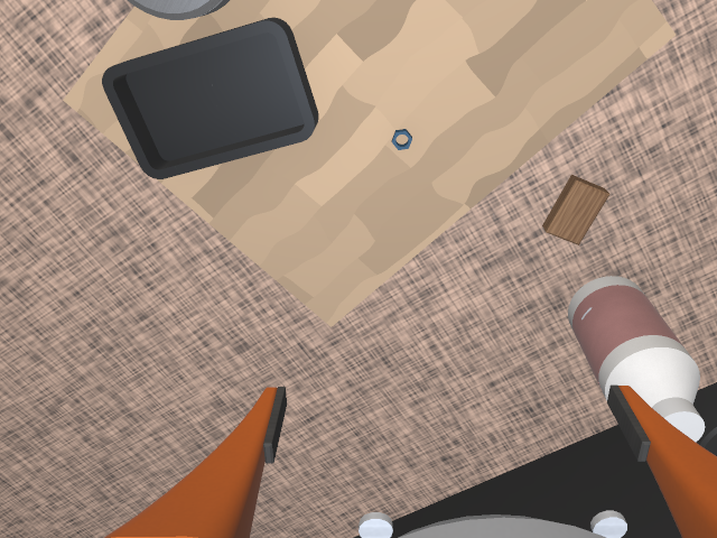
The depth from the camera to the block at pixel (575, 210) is 426 mm.
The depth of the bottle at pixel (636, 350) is 382 mm.
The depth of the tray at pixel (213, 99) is 417 mm.
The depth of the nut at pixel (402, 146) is 422 mm.
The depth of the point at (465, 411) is 536 mm.
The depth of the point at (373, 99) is 413 mm.
